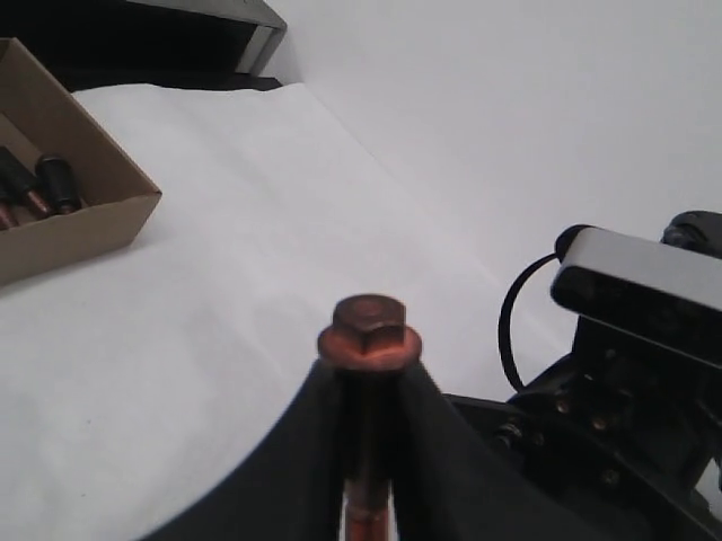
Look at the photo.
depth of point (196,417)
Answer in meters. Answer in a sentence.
Point (196,417) appears at a camera distance of 0.318 meters.
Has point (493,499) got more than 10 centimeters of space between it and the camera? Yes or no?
no
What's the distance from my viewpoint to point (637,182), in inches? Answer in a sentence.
Point (637,182) has a depth from the camera of 24.5 inches.
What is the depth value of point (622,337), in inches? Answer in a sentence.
Point (622,337) appears at a camera distance of 7.9 inches.
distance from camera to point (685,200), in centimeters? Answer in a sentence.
Point (685,200) is at a depth of 60.7 centimeters.
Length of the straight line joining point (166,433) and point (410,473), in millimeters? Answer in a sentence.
From point (166,433) to point (410,473) it is 252 millimeters.
